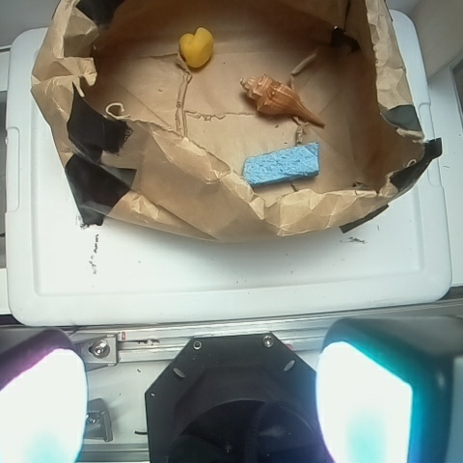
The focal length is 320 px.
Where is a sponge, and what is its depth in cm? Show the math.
Location: (283, 162)
Edges: (278, 150), (285, 182)
Apparent span = √((285 - 278)² + (182 - 150)²) = 33 px
Actual span ≈ 2.8 cm
Distance = focal length · actual span / apparent span = 320 · 2.8 / 33 = 27.2 cm
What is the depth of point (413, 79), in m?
0.289
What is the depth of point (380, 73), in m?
0.195
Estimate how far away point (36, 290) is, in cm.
27.6
